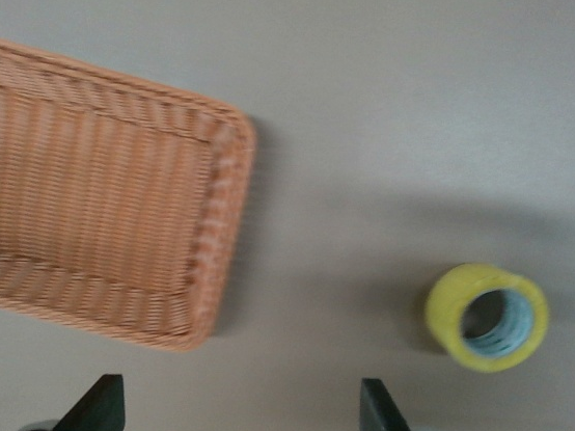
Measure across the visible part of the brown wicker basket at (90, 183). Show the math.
Real size ~ 24.3 cm
Edges: (37, 316), (100, 68)
Size in the image = sqrt((100 - 37)**2 + (316 - 68)**2) = 256 px
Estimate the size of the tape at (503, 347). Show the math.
Real size ~ 10.8 cm
Edges: (468, 366), (502, 270)
Size in the image = sqrt((502 - 468)**2 + (366 - 270)**2) = 102 px
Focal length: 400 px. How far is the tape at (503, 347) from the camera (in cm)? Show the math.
Depth = focal length * real size / size in the image = 400 * 10.8 / 102 = 42.4 cm
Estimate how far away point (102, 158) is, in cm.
41.6
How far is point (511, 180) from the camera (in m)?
0.43
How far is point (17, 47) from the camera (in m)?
0.34
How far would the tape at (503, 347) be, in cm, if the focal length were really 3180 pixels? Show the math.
Depth = focal length * real size / size in the image = 3180 * 10.8 / 102 = 336.7 cm
